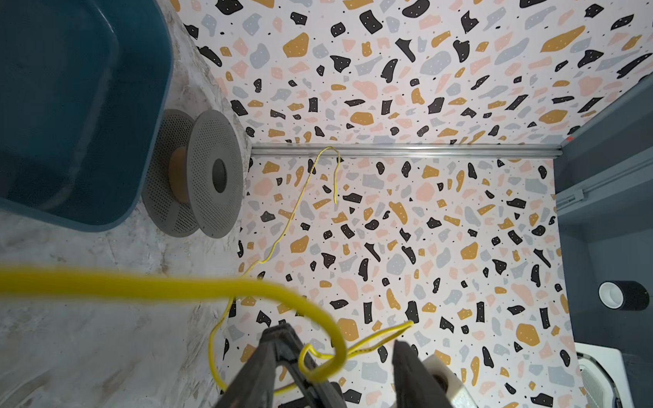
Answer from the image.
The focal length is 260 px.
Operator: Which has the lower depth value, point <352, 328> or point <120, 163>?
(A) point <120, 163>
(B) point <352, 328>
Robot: A
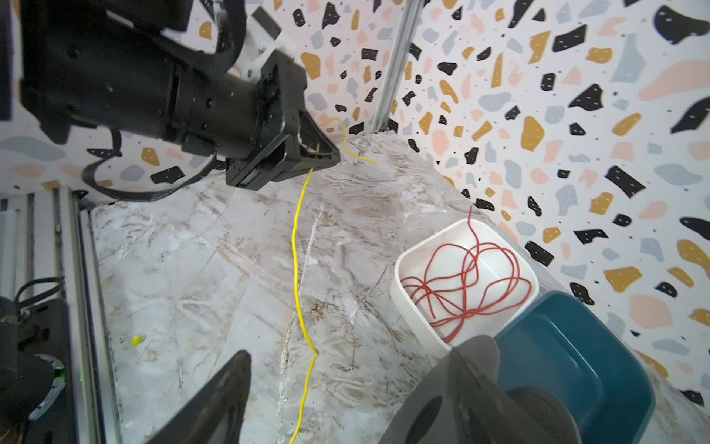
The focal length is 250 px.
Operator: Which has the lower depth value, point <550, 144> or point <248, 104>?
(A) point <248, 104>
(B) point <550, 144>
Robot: A
